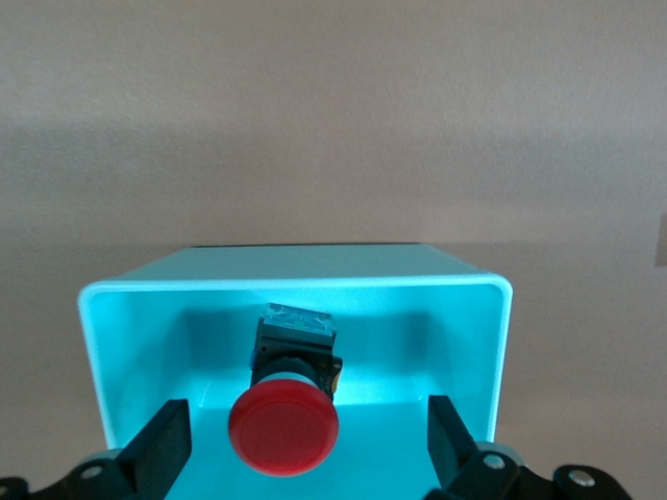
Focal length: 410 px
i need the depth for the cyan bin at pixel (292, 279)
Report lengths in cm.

About 13.2 cm.

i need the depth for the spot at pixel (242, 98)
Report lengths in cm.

About 18.2 cm.

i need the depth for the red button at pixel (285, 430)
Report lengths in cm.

About 13.6 cm.

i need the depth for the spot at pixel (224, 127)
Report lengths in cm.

About 18.5 cm.

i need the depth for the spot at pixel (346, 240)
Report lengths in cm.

About 20.3 cm.

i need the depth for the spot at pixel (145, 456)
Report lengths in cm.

About 11.5 cm.

